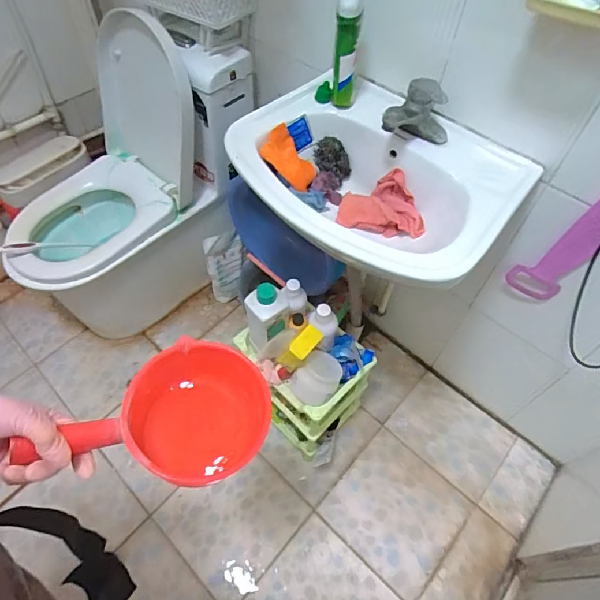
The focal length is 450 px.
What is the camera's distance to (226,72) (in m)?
1.021

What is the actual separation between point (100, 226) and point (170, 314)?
365 millimetres

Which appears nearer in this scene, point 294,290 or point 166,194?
point 294,290

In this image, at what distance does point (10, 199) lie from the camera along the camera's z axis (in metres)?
1.370

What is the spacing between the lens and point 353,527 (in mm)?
1194

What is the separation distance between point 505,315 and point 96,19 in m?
1.341

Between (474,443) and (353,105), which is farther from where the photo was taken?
(474,443)

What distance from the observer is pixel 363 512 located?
1.207m

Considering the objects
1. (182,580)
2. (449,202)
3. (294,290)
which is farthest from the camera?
(182,580)

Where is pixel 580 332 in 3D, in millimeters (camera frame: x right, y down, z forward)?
(576, 63, 944)

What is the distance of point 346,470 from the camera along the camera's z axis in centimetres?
125.3

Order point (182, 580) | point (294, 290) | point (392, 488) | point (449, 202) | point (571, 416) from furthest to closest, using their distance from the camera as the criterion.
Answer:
point (571, 416)
point (392, 488)
point (182, 580)
point (294, 290)
point (449, 202)

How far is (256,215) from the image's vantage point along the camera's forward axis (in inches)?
50.60

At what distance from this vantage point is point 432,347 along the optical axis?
1.355 meters

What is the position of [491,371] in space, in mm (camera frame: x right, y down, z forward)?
(521, 190, 1254)

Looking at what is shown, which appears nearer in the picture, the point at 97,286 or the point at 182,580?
the point at 182,580

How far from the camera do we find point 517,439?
51.86 inches

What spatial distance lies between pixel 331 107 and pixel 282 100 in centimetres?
10.2

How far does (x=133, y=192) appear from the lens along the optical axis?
1.263m

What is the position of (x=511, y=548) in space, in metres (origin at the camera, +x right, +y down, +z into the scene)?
(0.521, 0.608, 1.171)

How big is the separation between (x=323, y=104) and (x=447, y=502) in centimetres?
104.4

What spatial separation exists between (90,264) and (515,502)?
1253 mm

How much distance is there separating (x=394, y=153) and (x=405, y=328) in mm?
646
